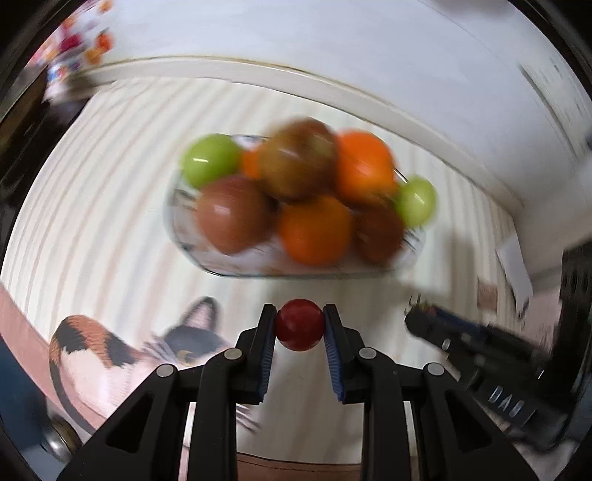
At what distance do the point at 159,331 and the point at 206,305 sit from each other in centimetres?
5.8

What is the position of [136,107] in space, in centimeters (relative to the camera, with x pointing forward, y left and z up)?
(24.8, 26.8, 23.9)

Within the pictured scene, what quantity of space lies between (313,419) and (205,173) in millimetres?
257

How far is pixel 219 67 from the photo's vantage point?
26.6cm

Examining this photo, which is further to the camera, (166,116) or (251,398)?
(166,116)

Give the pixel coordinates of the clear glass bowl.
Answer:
[206,267]

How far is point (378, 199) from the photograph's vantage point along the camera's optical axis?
198 mm

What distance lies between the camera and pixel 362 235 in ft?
0.650

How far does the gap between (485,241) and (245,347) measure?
44.2 cm

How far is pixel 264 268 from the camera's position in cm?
20.4

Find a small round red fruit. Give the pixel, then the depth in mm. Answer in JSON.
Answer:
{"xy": [298, 325], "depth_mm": 113}

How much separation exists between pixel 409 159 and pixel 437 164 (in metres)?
0.077

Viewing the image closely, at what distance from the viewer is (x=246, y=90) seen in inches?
11.63

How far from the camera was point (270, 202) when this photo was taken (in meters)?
0.186

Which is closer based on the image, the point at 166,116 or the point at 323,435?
the point at 323,435

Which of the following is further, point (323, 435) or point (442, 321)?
point (323, 435)

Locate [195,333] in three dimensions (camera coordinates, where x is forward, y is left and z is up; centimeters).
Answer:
(19.0, 9.6, -7.8)

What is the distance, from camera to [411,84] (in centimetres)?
23.6

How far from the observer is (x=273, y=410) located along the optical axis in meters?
0.181
